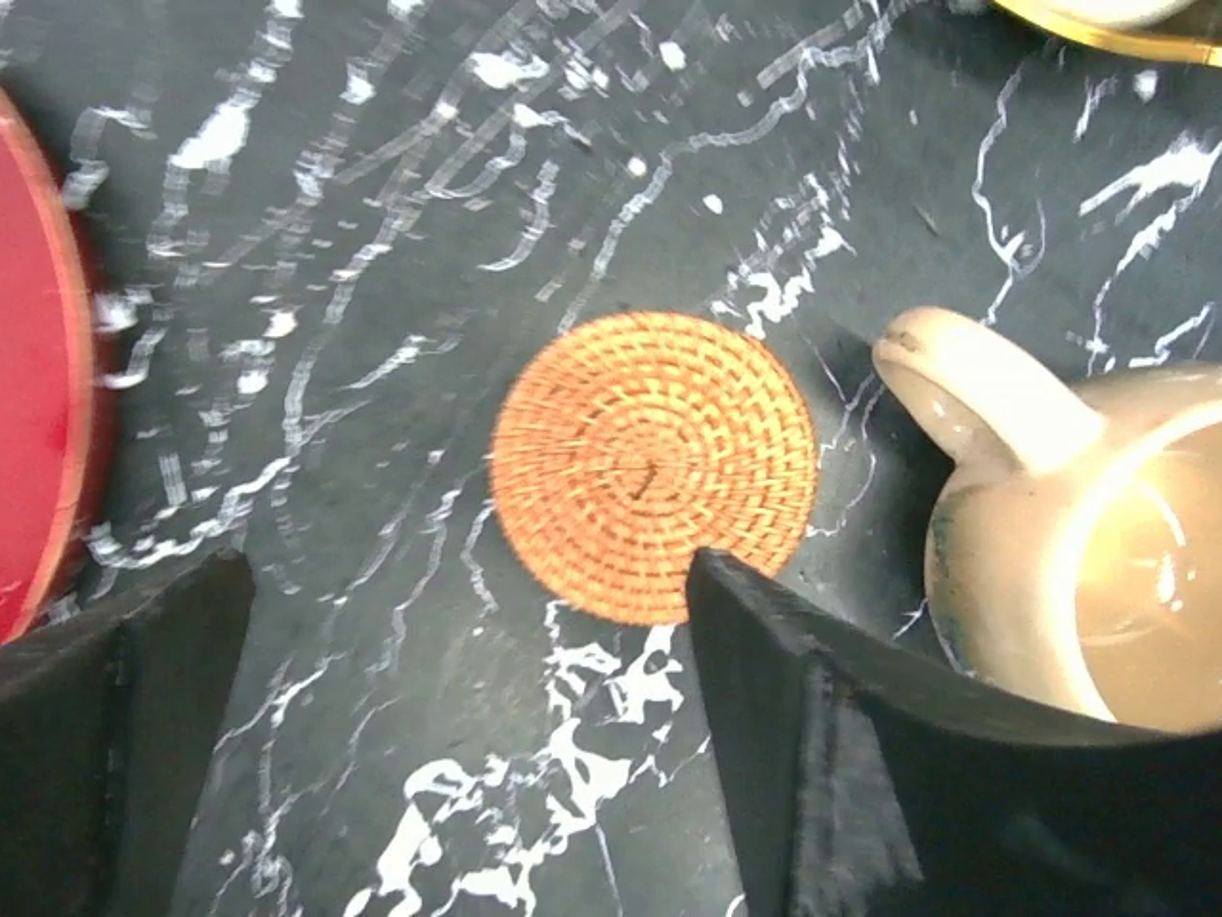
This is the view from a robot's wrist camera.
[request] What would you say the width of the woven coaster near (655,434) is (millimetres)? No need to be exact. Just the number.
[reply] 99
